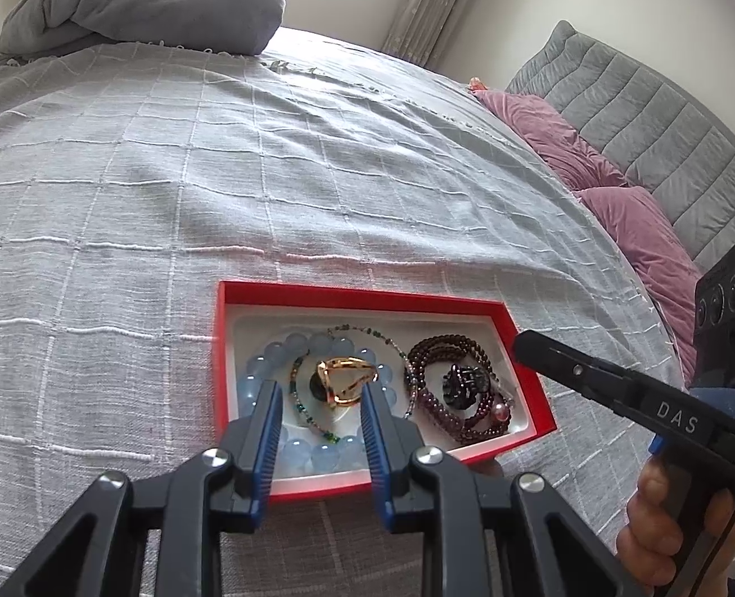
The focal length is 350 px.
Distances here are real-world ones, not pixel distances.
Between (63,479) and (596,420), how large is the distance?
42.0cm

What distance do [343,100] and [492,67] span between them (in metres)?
1.834

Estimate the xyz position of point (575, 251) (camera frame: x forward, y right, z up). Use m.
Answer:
(0.526, 0.367, 0.082)

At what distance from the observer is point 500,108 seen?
1.134 metres

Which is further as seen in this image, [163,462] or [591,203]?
[591,203]

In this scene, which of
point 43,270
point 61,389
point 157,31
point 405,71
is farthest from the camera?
point 405,71

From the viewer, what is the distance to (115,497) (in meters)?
0.051

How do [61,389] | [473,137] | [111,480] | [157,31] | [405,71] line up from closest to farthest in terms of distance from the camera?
[111,480]
[61,389]
[157,31]
[473,137]
[405,71]

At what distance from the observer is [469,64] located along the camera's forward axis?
6.112 ft

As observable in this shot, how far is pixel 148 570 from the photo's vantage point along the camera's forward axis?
0.304 feet

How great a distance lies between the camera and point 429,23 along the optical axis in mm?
1732

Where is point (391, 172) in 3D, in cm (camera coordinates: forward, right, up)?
(38.3, 3.0, 14.6)

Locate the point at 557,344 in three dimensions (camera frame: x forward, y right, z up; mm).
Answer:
(154, 96, -22)

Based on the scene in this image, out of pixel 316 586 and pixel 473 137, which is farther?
pixel 473 137

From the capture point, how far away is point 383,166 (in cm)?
38.3

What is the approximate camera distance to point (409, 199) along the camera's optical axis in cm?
36.2

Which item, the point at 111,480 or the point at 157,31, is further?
the point at 157,31

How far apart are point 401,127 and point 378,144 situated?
0.129 meters

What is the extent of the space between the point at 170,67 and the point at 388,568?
644mm

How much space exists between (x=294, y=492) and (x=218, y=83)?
0.509m

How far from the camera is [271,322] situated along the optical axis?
0.153 metres

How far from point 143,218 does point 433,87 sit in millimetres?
1085

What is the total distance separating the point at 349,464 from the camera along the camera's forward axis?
12.8 centimetres
